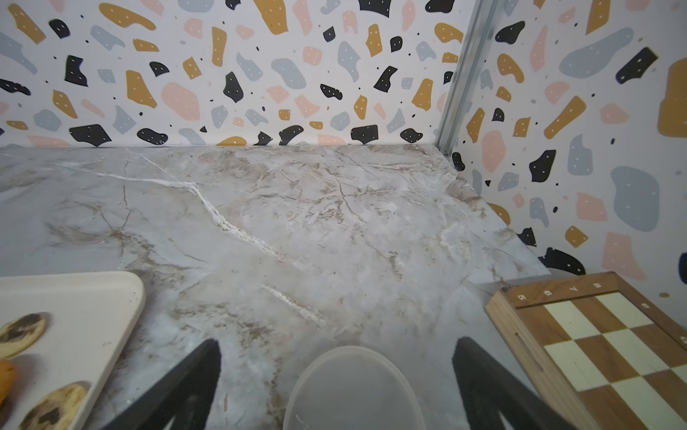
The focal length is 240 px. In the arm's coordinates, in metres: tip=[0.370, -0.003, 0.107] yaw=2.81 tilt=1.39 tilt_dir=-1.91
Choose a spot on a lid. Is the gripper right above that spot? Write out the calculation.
Lid: at (351, 391)
Going straight down, the gripper lands at: (331, 426)
Gap right in the picture ~ 0.014 m
Gap up in the picture ~ 0.018 m
Picture right, in the arm's axes = (cos(yaw), sin(yaw)) = (cos(2.81), sin(2.81)) = (-0.946, 0.326)
Picture up, in the arm's axes = (-sin(yaw), cos(yaw)) = (-0.326, -0.946)
Move = gap right * picture right + gap up * picture up = 0.014 * (-0.946, 0.326) + 0.018 * (-0.326, -0.946) = (-0.019, -0.012) m
Target = tip + move = (0.370, -0.003) + (-0.019, -0.012) = (0.351, -0.015) m
Length of the move = sqrt((-0.019)**2 + (-0.012)**2) = 0.022 m
Lined up (within 0.02 m)? 0.022 >= 0.02, so no
